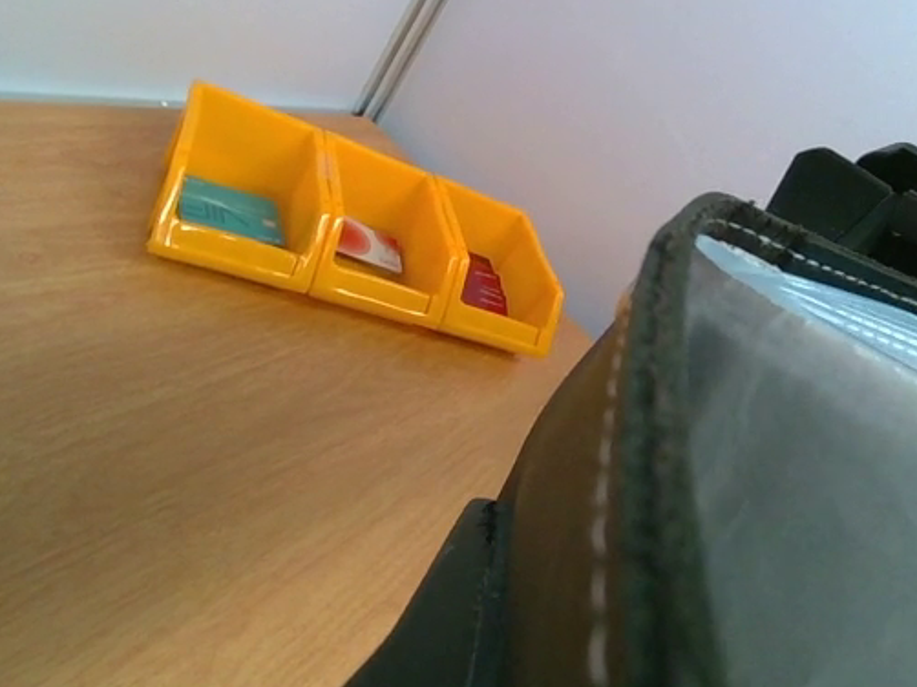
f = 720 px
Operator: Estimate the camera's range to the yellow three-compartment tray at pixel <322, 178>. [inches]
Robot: Around 23.9 inches.
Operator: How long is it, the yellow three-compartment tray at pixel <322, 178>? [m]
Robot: Around 0.364 meters.
